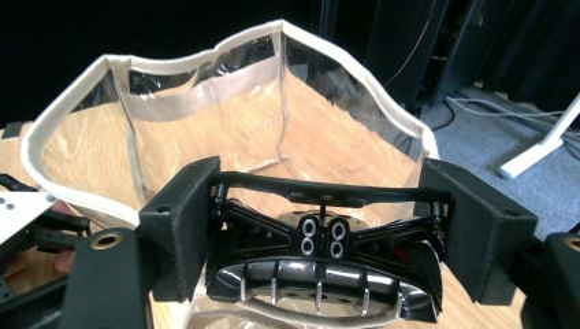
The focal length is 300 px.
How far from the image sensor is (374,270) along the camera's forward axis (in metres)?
0.079

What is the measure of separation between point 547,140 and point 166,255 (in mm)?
1875

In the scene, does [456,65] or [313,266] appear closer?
[313,266]

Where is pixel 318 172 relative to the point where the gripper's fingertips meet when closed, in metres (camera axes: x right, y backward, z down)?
(0.034, -0.323, 0.002)

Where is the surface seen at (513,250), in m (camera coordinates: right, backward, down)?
(0.054, -0.070, 0.020)

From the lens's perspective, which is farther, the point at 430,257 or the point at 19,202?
the point at 19,202

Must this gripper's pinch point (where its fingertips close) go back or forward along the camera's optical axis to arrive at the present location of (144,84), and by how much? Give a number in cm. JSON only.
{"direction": "forward", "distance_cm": 12.9}

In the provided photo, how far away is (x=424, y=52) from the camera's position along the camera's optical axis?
137.4 cm

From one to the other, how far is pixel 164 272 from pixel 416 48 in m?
1.561

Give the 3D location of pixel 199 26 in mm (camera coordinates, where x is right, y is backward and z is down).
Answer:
(-366, -1204, -563)

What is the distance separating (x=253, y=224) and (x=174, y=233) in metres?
0.027

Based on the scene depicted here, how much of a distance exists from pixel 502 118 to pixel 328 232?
203.7cm

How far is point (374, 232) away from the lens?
0.087 m

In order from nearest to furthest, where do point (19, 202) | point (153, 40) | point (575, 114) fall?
point (19, 202)
point (153, 40)
point (575, 114)

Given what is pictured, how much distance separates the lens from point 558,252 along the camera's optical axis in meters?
0.061

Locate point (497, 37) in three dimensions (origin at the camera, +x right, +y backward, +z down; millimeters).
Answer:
(1153, -1628, -704)

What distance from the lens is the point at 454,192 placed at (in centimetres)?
8.5

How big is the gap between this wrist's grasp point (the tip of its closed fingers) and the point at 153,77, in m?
0.191

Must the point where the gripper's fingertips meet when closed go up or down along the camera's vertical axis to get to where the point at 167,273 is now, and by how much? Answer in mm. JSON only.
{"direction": "down", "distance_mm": 18}

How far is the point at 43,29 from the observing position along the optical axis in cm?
90.0

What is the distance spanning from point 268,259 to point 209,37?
1.354 m

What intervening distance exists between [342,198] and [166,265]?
5.0 centimetres

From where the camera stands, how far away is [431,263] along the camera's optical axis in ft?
0.280

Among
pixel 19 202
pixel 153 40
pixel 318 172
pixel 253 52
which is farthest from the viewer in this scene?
pixel 153 40

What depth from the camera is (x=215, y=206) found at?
0.303ft

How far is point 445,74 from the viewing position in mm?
1511

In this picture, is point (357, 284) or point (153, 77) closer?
point (357, 284)
